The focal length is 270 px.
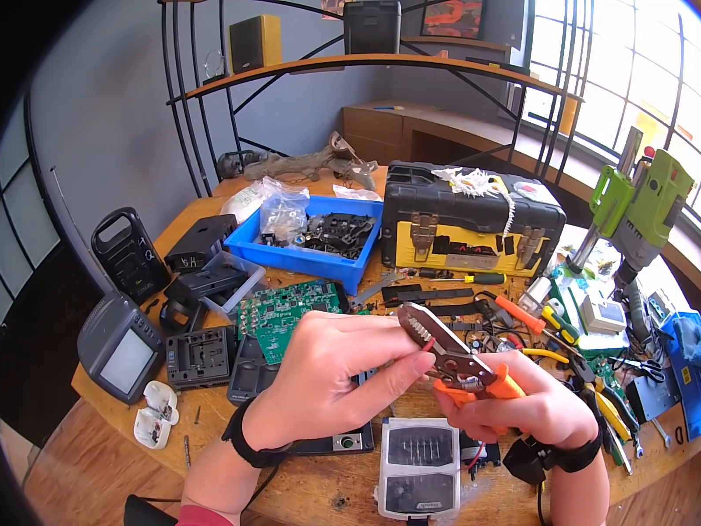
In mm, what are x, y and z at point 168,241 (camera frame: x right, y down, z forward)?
(-552, -80, 678)

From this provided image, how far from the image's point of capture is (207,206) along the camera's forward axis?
0.823m

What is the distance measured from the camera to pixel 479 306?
44.7cm

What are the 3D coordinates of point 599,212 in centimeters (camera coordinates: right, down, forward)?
(46.3, -11.6, 34.3)

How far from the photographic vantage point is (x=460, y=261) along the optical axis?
0.498 meters

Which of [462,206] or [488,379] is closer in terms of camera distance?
[488,379]

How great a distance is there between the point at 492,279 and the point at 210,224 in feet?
2.176

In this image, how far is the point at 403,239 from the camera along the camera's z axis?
0.487m

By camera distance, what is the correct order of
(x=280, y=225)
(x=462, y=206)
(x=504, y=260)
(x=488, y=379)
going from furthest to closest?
(x=280, y=225) → (x=504, y=260) → (x=462, y=206) → (x=488, y=379)

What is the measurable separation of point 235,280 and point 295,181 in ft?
2.229

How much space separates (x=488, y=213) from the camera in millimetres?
415

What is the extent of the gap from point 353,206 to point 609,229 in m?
0.540

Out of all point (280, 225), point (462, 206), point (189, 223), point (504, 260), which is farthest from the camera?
point (189, 223)

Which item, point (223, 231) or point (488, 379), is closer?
point (488, 379)

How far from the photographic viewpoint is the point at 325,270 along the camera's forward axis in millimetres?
473

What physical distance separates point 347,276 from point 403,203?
15.5 cm

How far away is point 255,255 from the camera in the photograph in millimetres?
520

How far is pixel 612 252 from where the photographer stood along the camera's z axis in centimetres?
49.7

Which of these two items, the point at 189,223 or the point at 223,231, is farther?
the point at 189,223

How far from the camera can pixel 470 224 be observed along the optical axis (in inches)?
17.02

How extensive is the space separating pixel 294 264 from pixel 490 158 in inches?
41.95

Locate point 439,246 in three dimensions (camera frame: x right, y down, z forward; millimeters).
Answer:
(163, -33, 481)

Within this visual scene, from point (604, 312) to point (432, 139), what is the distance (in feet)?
4.308
